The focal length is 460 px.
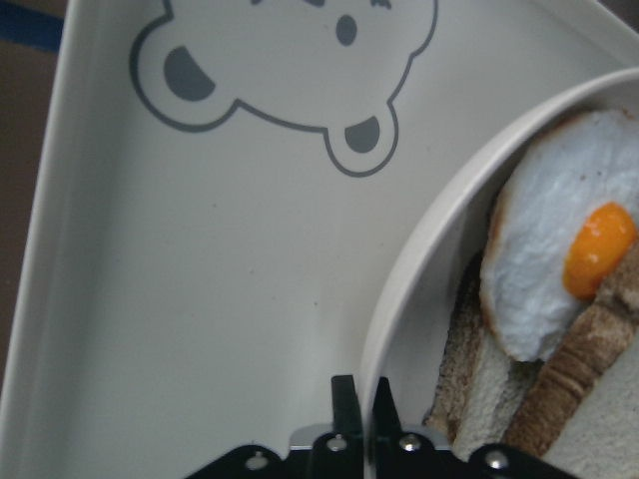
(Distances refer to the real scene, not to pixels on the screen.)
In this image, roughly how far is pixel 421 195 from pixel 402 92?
0.045m

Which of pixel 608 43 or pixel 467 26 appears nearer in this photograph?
pixel 467 26

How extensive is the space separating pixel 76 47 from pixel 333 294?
0.410 feet

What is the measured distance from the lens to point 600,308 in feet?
0.494

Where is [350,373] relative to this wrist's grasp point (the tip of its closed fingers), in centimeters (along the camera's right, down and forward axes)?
(0.0, 0.2, 4.6)

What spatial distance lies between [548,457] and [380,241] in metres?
0.102

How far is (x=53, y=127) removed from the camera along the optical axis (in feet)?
0.432

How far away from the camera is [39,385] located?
14.3 cm

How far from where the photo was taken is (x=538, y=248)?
149 mm

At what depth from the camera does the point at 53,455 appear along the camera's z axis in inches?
5.89

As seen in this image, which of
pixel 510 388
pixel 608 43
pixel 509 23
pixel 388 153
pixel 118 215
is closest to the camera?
pixel 118 215

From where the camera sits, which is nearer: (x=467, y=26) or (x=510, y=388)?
(x=510, y=388)

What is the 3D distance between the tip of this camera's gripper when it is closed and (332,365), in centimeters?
4.1

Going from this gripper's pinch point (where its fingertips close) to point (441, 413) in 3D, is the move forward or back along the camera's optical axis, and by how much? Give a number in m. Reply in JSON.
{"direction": "forward", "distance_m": 0.019}

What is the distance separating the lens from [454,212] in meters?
0.135

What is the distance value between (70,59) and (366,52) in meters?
0.104

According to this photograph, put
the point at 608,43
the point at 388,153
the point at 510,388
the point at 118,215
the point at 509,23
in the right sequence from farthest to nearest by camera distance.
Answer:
1. the point at 608,43
2. the point at 509,23
3. the point at 388,153
4. the point at 510,388
5. the point at 118,215

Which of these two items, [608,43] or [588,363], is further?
[608,43]

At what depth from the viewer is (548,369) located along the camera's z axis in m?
0.157

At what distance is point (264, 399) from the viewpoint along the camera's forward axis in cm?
18.6

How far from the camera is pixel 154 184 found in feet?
0.494

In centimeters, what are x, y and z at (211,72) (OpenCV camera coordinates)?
(-3.7, -5.6, 15.3)

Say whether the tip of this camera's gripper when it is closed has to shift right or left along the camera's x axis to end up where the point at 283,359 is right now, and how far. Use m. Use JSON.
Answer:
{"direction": "left", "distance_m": 0.028}

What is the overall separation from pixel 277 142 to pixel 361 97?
0.134 feet

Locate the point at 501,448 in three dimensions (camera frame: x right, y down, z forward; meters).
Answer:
(0.041, 0.048, 0.106)

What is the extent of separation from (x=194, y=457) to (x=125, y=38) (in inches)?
5.83

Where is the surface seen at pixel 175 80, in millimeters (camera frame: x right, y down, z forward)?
(-47, -52, 148)
